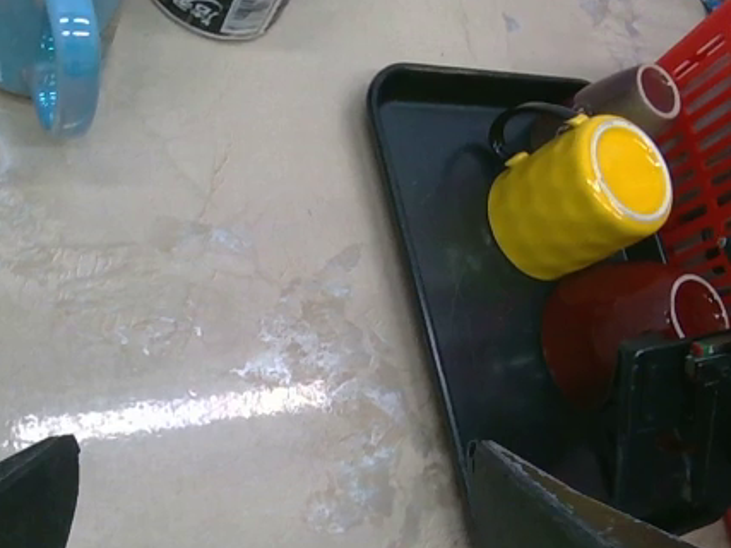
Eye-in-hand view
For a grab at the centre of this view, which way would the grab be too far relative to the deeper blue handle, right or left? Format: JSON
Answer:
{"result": "right"}
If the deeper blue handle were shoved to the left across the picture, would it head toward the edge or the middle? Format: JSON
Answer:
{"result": "the edge"}
